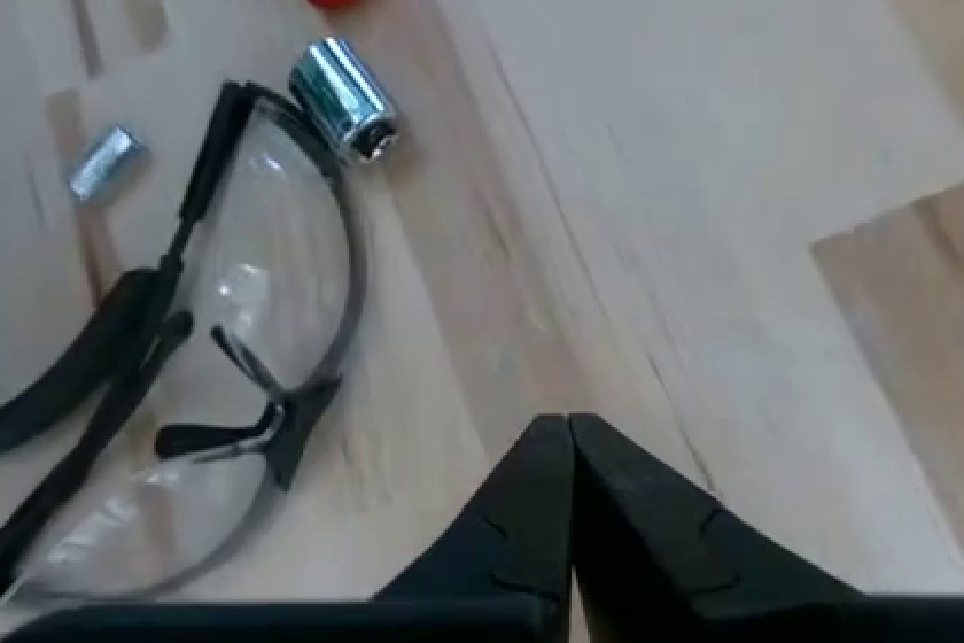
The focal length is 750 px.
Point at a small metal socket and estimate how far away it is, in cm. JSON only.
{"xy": [336, 88], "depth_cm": 18.1}
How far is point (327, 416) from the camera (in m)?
0.18
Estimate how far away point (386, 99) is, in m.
0.18
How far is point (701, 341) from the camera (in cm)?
17.2
